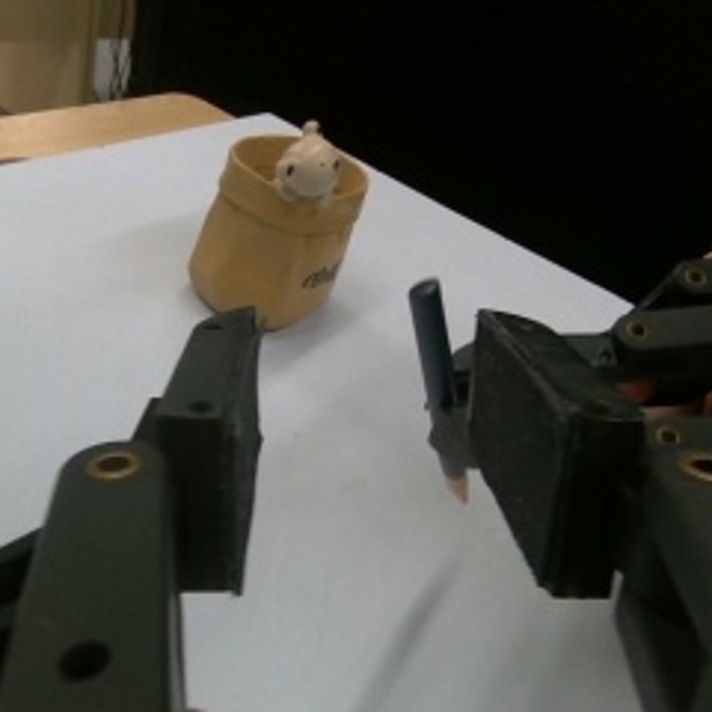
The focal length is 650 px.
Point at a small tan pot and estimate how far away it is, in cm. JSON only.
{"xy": [268, 250], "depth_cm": 30.9}
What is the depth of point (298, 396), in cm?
30.8
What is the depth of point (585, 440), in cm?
7.5
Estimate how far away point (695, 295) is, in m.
0.16
